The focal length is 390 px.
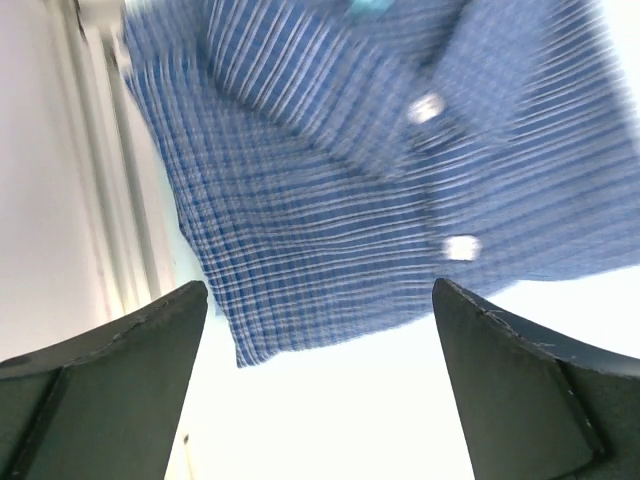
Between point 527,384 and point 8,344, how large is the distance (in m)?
0.228

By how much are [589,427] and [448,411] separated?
0.239 meters

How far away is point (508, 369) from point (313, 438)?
0.226 meters

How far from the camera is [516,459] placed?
0.284 ft

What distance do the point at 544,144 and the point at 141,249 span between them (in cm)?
26.9

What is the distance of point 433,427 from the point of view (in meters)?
0.279

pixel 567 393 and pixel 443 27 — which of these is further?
pixel 443 27

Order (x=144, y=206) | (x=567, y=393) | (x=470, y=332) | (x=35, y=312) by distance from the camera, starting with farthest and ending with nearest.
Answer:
(x=144, y=206) → (x=35, y=312) → (x=470, y=332) → (x=567, y=393)

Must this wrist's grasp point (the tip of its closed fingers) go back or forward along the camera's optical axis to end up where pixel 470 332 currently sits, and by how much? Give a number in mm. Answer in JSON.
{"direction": "back", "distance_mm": 38}

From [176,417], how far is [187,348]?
2.1cm

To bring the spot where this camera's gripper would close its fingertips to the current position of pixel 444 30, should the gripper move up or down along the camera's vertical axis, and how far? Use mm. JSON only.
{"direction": "up", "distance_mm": 136}

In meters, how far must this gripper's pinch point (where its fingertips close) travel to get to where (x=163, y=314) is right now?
0.060

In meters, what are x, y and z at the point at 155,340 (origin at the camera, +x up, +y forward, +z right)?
(-0.027, 0.103, -0.045)

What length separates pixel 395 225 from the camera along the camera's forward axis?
23.1 cm

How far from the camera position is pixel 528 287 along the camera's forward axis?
0.269 m

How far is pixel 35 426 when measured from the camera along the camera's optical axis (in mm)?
61

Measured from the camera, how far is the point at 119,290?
0.270m

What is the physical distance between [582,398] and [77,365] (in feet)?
0.292

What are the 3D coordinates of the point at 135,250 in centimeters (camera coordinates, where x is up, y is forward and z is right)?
(-0.9, 26.7, -13.0)

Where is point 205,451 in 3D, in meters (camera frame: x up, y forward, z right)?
(-0.155, 0.278, -0.086)

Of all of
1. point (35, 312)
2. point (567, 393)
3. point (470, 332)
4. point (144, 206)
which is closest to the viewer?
point (567, 393)

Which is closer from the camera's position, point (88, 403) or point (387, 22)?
point (88, 403)

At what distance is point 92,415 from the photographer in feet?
0.246

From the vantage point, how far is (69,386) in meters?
0.068

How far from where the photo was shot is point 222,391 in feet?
0.896

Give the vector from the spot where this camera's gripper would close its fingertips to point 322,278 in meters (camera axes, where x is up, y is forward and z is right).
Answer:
(-0.006, 0.081, 0.001)
